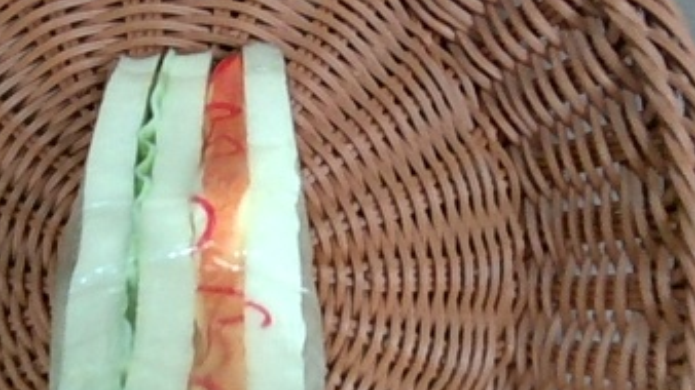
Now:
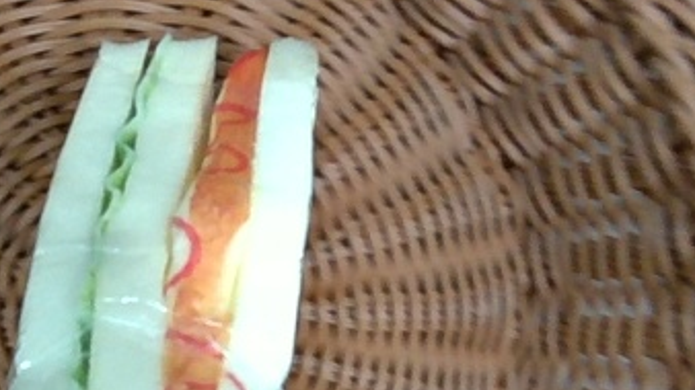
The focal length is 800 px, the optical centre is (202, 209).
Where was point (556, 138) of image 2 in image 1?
[546, 118]
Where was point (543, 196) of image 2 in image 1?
[536, 169]
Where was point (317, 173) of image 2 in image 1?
[334, 153]
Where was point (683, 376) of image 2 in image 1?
[659, 325]
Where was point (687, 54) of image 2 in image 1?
[657, 43]
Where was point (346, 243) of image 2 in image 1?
[361, 214]
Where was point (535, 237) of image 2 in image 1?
[530, 206]
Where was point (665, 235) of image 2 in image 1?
[641, 201]
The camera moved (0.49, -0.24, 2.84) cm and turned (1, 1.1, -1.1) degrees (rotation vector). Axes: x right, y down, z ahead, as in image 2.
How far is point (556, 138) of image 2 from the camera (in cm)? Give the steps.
Match in image 1: (546, 118)
Lens distortion: small
Without the rotation = (546, 118) rotated by (-1, -1.1, 1.1) degrees = (529, 139)
Disparity in x = 529 − 556 = -27 px
Pixels from centre = 529 − 202 = 327 px
Depth = (focal length × move right − pixels from centre × move ahead) ÷ disparity = (800 × 0.49 − 327 × 2.84) ÷ (-27) = (392 − 928.68) ÷ (-27) = -536.68 ÷ (-27) = 19.9 cm
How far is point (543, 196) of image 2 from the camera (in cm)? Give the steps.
Match in image 1: (536, 169)
Lens distortion: small
Without the rotation = (536, 169) rotated by (-1, -1.1, 1.1) degrees = (518, 189)
Disparity in x = 518 − 543 = -25 px
Pixels from centre = 518 − 202 = 316 px
Depth = (focal length × move right − pixels from centre × move ahead) ÷ disparity = (800 × 0.49 − 316 × 2.84) ÷ (-25) = (392 − 897.44) ÷ (-25) = -505.44 ÷ (-25) = 20.2 cm
